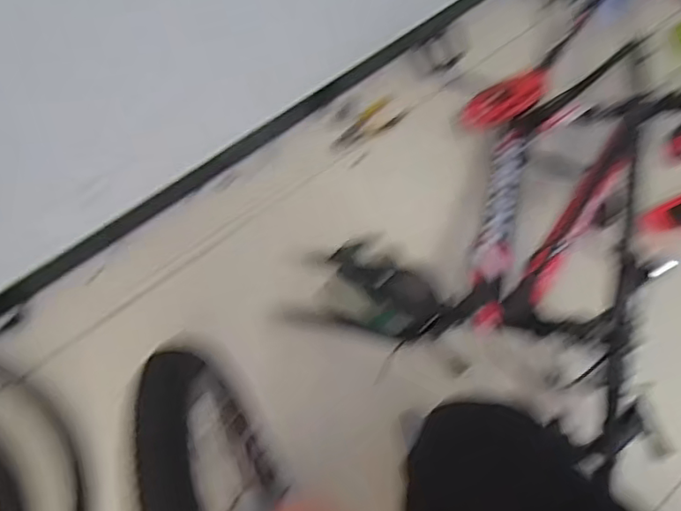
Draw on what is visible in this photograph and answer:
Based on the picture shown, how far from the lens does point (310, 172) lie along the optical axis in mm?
1107

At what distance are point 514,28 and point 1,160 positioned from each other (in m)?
0.94

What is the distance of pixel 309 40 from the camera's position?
3.590 ft

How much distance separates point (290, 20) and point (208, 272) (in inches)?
18.00

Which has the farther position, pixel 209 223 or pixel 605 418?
pixel 209 223

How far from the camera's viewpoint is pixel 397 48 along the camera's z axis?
119.9 centimetres

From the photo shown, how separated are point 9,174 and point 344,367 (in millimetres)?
579

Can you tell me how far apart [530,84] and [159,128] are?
65.6 centimetres

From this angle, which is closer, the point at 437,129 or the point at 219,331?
the point at 219,331

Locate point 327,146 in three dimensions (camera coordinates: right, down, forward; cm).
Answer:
(-2.3, -20.2, 113.0)

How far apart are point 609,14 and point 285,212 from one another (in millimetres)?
692

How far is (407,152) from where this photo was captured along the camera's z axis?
1.09 m

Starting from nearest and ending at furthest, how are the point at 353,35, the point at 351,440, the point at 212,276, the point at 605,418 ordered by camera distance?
the point at 605,418, the point at 351,440, the point at 212,276, the point at 353,35

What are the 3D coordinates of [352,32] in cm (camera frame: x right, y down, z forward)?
(2.3, -41.1, 112.8)

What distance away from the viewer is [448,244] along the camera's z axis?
3.369ft

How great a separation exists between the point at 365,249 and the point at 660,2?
2.633 ft

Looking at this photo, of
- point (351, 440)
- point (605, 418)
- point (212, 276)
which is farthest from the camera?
point (212, 276)

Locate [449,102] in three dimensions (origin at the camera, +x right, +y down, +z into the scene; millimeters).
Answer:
(199, -279, 1107)

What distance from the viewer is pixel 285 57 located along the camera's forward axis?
1.09 m

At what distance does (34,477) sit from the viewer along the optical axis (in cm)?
91.9

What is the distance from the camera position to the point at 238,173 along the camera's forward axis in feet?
3.68

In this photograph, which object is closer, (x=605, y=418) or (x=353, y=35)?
(x=605, y=418)

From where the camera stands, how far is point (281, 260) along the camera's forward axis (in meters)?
1.04
